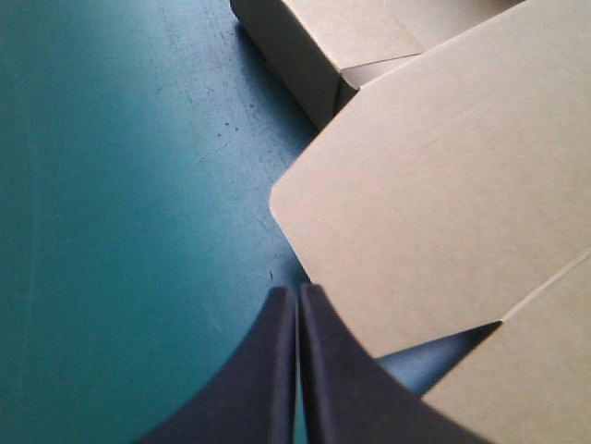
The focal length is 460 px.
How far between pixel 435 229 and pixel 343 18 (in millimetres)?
178

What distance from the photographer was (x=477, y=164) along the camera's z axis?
0.321 meters

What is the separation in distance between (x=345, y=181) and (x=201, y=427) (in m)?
0.272

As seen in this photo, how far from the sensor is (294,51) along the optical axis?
1.257 ft

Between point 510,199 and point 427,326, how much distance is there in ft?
0.342

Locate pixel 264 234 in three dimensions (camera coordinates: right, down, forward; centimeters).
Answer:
(-2.2, 2.9, 37.6)

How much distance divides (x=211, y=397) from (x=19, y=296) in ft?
1.164

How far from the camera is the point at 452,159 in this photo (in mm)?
323

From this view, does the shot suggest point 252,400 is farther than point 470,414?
No

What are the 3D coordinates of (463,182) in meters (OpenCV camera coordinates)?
(0.119, -0.011, 0.320)

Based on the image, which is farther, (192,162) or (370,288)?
(192,162)

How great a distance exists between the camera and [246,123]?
0.420 m

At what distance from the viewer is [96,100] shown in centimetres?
43.3

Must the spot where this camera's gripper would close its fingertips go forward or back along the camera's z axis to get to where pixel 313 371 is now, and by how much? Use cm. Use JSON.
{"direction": "back", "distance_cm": 3.9}

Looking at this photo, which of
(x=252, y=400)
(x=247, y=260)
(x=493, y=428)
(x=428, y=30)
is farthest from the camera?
(x=428, y=30)

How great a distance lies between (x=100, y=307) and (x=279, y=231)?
15.0 cm

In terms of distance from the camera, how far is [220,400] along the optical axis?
0.228 ft

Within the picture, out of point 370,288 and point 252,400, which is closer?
point 252,400

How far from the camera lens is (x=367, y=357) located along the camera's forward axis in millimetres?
83

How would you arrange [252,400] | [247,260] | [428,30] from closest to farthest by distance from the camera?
[252,400], [247,260], [428,30]

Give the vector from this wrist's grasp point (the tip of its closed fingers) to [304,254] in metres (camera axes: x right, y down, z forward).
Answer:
(0.007, 0.007, 0.198)

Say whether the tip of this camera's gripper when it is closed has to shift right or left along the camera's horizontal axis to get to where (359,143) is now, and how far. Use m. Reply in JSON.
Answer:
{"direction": "right", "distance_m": 0.047}

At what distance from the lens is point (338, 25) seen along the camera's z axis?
0.353 meters

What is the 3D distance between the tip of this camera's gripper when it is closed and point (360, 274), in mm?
198

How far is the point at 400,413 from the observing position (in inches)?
2.52

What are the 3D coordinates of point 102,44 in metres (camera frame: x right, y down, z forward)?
(-0.188, -0.154, 0.460)

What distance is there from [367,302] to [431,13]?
31.3 centimetres
